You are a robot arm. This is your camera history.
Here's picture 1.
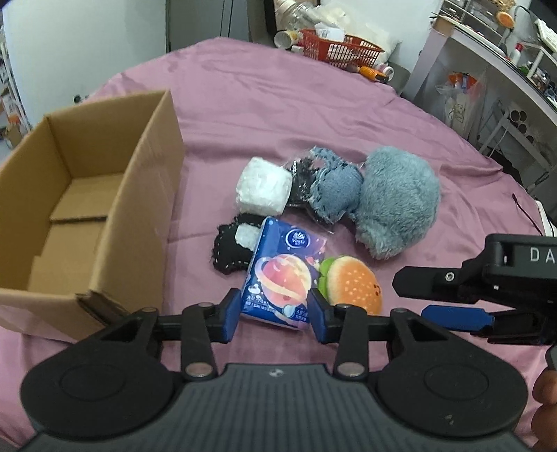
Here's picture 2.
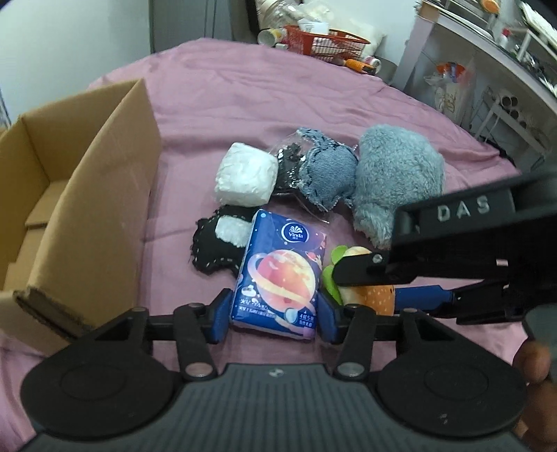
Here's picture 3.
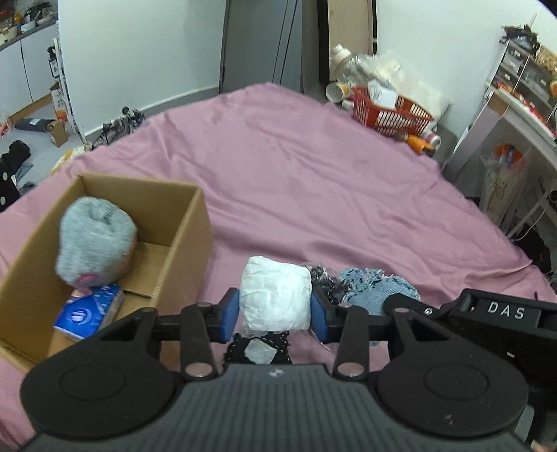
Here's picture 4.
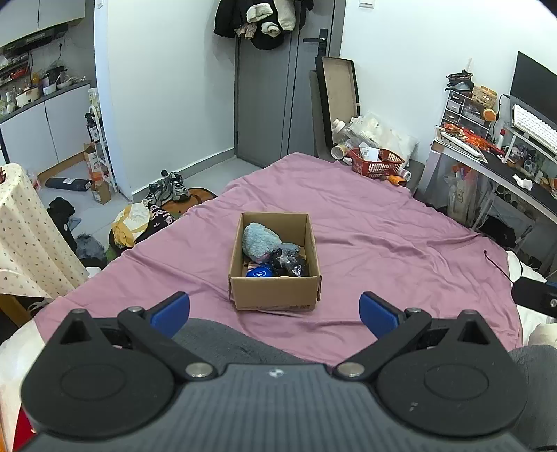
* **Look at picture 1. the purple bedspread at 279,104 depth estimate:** 346 mm
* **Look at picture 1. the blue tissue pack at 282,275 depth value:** 167 mm
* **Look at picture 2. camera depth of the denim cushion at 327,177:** 172 mm
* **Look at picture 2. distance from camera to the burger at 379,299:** 128 mm
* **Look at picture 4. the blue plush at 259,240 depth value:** 509 mm
